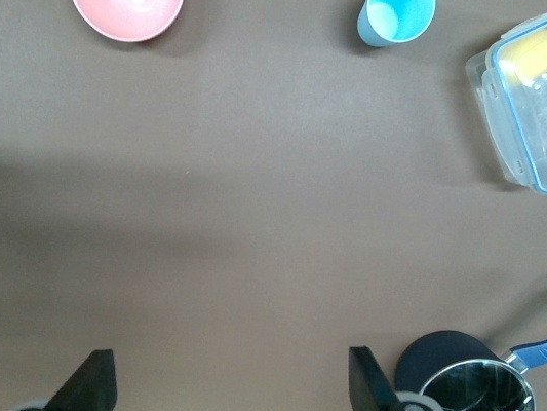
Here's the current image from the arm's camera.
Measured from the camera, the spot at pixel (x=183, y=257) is 575 millimeters away.
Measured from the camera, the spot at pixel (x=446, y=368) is 539 millimeters away.
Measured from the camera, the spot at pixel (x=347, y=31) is 527 millimeters away.
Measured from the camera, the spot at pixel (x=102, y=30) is 465 millimeters away.
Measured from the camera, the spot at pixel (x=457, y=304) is 613 millimeters away.
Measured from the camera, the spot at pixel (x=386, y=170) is 566 millimeters away.
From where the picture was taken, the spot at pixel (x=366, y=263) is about 592 millimeters away.
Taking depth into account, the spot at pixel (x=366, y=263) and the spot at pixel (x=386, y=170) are 140 millimeters apart.
